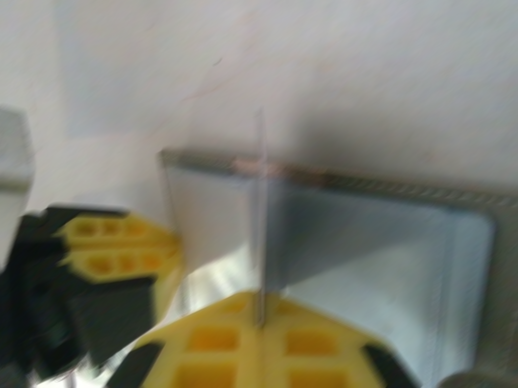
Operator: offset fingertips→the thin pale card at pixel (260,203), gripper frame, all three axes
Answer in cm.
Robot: 0.1 to the left, then 1.1 up, then 4.5 forward
